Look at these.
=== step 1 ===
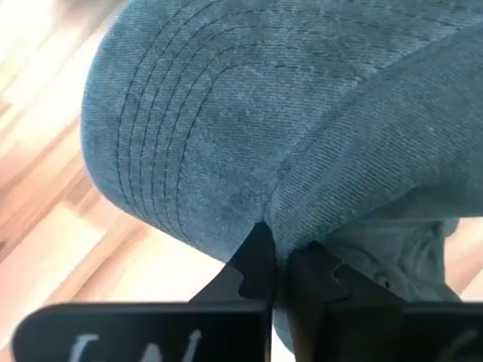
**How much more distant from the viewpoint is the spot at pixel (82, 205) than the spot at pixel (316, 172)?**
~16.2 cm

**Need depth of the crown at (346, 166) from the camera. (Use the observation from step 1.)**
~8.4 cm

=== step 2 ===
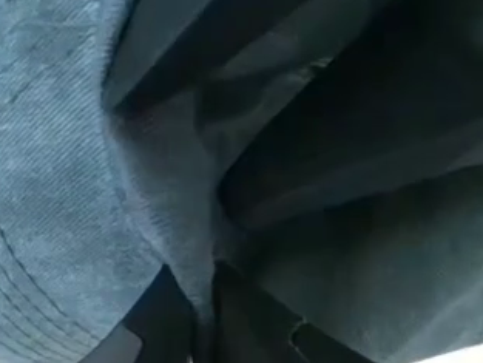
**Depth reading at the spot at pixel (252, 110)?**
~9.7 cm

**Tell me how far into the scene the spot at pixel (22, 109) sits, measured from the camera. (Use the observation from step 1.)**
~23.9 cm

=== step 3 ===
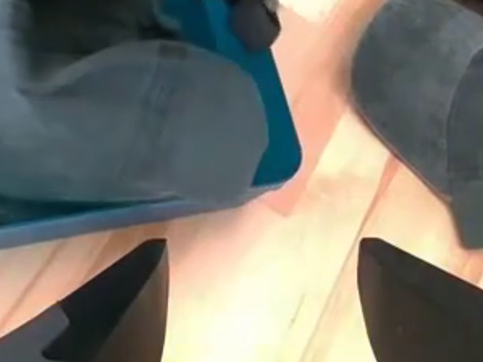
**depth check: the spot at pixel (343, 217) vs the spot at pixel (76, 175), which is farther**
The spot at pixel (343, 217)

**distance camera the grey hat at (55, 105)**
~23.5 cm

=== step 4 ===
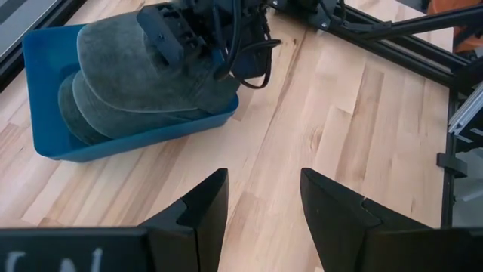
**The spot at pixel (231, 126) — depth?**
~40.3 cm

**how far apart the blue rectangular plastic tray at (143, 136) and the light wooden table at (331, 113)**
~32.1 cm

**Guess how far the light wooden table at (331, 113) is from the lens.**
~44.6 cm

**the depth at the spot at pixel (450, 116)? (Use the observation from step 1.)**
~8.2 cm

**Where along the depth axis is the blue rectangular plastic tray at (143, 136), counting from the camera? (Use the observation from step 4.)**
~31.8 cm

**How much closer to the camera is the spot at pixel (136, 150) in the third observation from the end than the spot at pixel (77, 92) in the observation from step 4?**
22.0 cm

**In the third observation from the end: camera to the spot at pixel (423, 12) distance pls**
~9.1 cm

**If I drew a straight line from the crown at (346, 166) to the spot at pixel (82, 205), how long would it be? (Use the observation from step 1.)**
~22.4 cm

